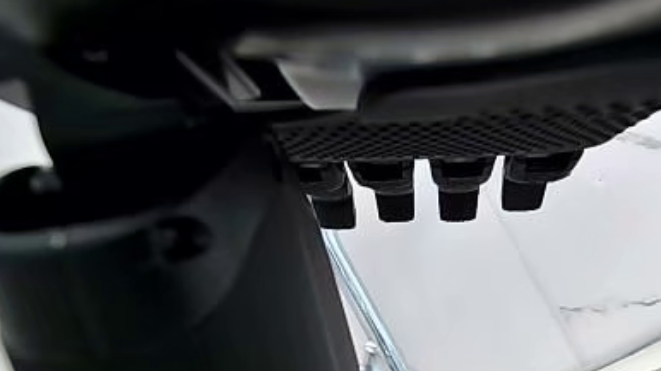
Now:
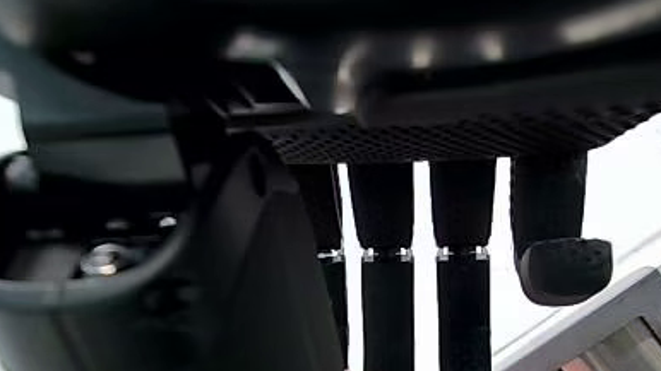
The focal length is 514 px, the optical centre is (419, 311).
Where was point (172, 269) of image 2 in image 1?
on the gripper
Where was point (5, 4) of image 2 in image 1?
on the gripper
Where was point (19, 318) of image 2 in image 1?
on the gripper
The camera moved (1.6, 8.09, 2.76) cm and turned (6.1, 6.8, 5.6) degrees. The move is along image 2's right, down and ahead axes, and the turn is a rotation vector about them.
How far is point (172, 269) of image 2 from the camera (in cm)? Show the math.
Match in image 1: it moves with the camera, so can't triangulate
Depth ≈ 4.7 cm
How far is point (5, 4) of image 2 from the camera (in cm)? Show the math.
Match in image 1: it moves with the camera, so can't triangulate
Depth ≈ 4.5 cm
